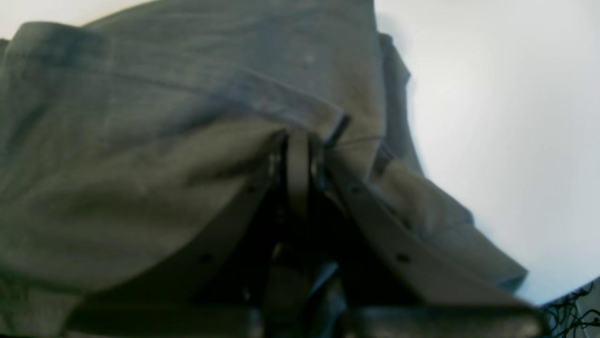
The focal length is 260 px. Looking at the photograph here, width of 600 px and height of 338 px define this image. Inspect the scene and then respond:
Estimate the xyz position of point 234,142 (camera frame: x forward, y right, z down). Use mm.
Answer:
(135, -36, -14)

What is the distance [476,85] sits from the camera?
172mm

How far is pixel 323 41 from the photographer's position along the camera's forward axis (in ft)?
0.506

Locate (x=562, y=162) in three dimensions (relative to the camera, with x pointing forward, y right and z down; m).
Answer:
(0.163, 0.167, -0.004)

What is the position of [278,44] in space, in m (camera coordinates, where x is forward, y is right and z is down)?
(0.153, -0.014, -0.074)

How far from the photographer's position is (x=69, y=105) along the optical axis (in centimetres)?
14.2

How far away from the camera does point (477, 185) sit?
149 mm

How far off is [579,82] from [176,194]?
0.285m

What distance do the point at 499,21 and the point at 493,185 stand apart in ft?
0.450

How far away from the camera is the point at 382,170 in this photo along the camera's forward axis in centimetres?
13.3

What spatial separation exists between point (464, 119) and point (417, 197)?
74mm

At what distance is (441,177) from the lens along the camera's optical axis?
148 millimetres

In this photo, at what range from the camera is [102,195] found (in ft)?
0.427

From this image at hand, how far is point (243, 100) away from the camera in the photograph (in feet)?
0.467

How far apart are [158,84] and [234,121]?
4.9 centimetres

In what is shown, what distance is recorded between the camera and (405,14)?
0.185m

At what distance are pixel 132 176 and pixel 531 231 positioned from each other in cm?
22.1

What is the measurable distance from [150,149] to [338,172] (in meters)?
0.106
